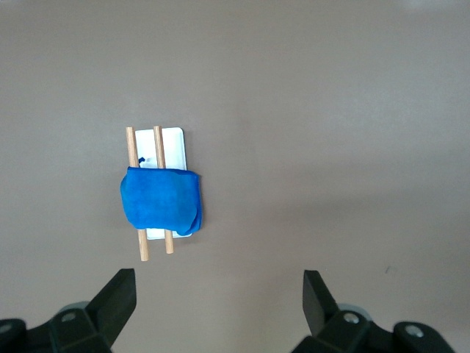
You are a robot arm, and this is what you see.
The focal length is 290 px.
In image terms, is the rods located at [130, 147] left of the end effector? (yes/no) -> Yes
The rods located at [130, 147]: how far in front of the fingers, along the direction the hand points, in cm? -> Approx. 33.6 centimeters
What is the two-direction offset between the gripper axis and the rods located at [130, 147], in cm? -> 17.5 centimeters to the left, then 8.9 centimeters up
